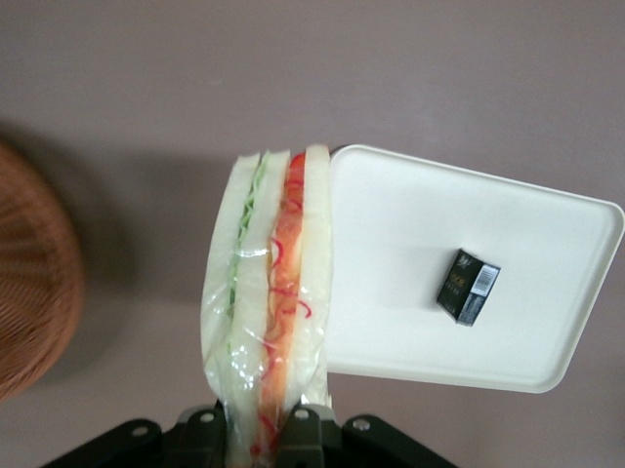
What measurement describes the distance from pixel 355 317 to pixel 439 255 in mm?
123

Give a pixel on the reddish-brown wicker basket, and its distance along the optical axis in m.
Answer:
[35,292], 0.365 m

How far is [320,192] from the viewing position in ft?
0.52

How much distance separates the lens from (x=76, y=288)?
35.2 cm

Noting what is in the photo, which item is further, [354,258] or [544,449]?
[544,449]

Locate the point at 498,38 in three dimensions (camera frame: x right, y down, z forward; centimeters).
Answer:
(19.2, -21.0, 39.3)

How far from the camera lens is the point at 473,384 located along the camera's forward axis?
1.648 feet

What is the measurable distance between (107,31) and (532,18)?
42.2cm

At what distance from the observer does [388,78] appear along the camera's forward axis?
0.39 metres

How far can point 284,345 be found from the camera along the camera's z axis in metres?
0.13

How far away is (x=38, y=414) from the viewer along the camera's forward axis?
435 millimetres

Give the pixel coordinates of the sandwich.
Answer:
(268,292)

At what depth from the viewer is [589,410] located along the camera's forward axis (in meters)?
0.54

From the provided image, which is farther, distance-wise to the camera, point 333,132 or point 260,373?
point 333,132

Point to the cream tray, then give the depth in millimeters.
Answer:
[391,244], 435 millimeters

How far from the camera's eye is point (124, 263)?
1.323ft

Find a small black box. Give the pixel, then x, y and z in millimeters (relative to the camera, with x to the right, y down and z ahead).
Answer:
[468,286], at (164, 51, 406)

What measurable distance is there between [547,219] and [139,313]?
48.8 centimetres

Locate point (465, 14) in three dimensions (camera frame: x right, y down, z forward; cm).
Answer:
(15.3, -22.9, 38.3)

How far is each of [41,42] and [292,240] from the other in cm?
35.9

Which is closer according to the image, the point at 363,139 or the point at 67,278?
the point at 67,278
